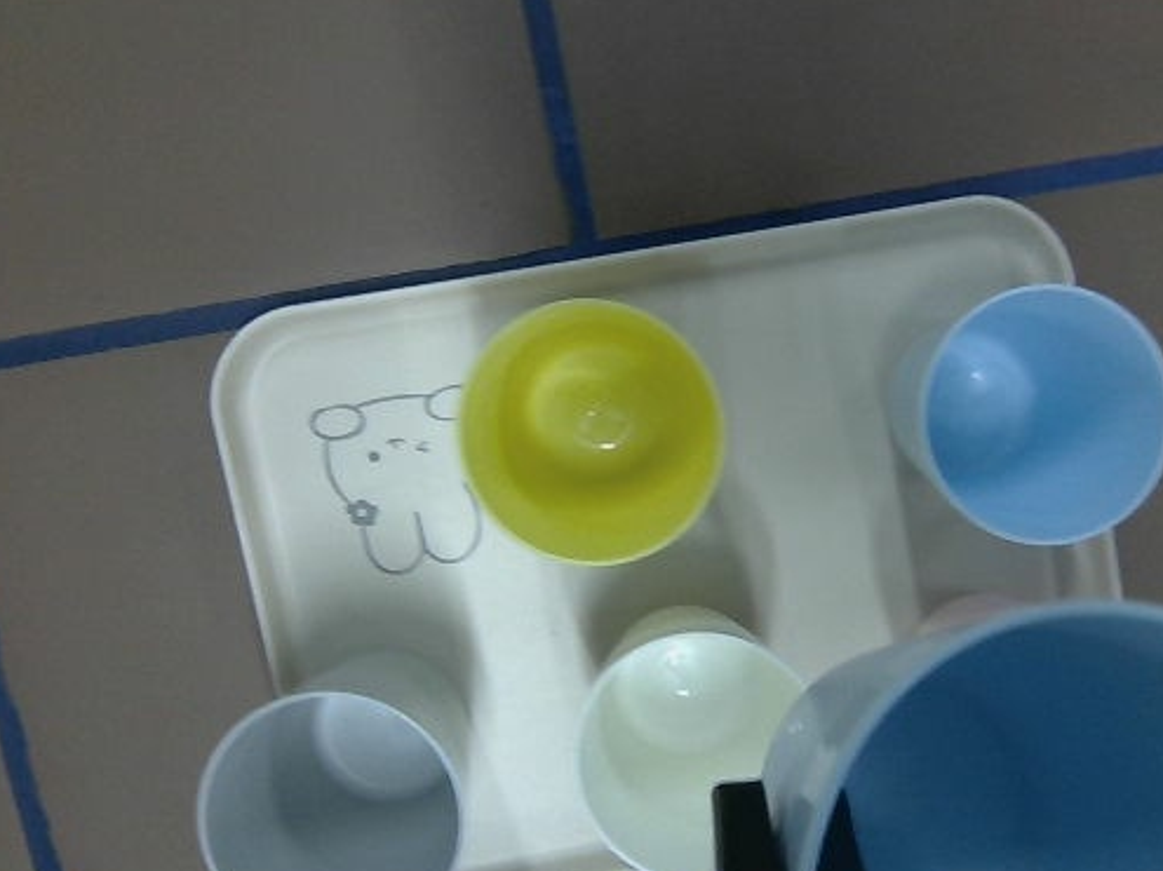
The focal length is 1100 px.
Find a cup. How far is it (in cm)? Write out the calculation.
Pixel: (327, 801)
Edges: (198, 800), (459, 800)
Apparent size = 459 - 198 = 261 px
Actual size ~ 8.2 cm
Distance = focal length * actual size / apparent size = 1100 * 8.2 / 261 = 34.6 cm
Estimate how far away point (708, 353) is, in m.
0.39
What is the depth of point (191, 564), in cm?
39.4
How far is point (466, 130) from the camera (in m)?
0.39
